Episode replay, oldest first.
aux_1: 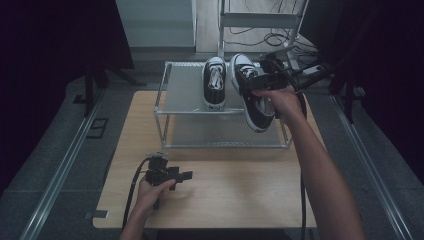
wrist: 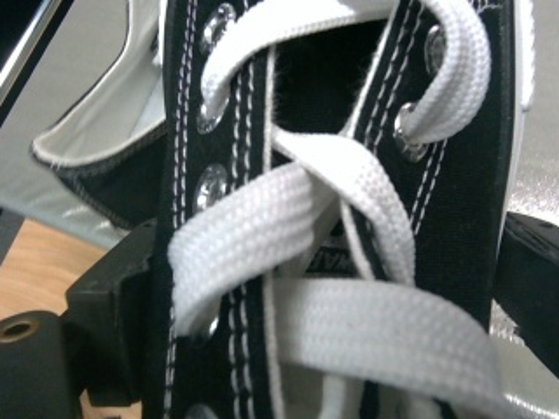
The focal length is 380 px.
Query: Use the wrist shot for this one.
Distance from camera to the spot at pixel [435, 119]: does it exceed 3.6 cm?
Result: yep
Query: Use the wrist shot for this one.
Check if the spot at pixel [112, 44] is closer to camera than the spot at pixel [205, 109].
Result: nope
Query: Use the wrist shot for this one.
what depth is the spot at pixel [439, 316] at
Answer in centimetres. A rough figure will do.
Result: about 5 cm
